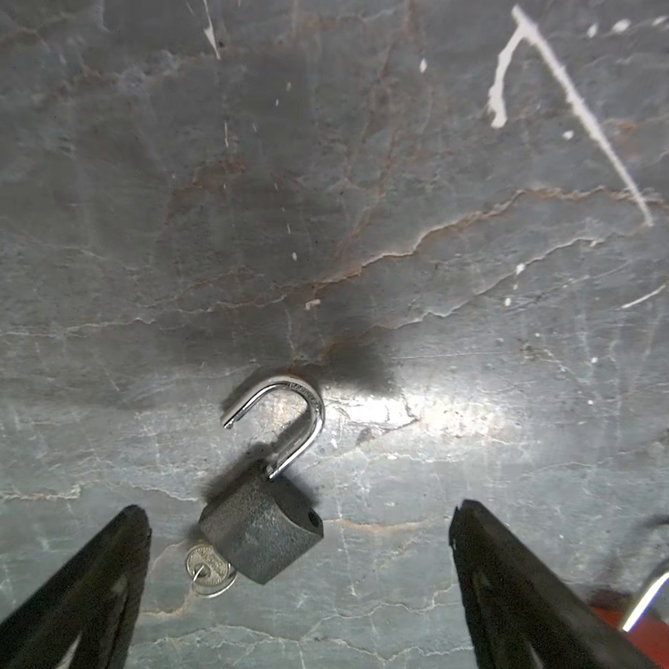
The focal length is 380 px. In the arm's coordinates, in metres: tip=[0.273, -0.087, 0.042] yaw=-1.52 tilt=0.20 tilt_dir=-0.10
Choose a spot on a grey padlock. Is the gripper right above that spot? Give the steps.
Grey padlock: at (260, 536)
Where the gripper would land: (295, 449)
Offset right in the image ≈ -0.012 m
Offset up in the image ≈ -0.023 m
Image right, in the arm's axes = (cos(yaw), sin(yaw)) = (cos(-1.52), sin(-1.52)) = (0.051, -0.999)
Image up, in the arm's axes = (-sin(yaw), cos(yaw)) = (0.999, 0.051)
Move = offset right × image right + offset up × image up = -0.012 × (0.051, -0.999) + (-0.023) × (0.999, 0.051) = (-0.024, 0.011) m
Target = tip + move = (0.273, -0.087) + (-0.024, 0.011) = (0.249, -0.076) m
Distance to move = √((-0.024)² + 0.011²) = 0.026 m
Lined up (within 0.02 m)? 0.026 ≥ 0.02, so no
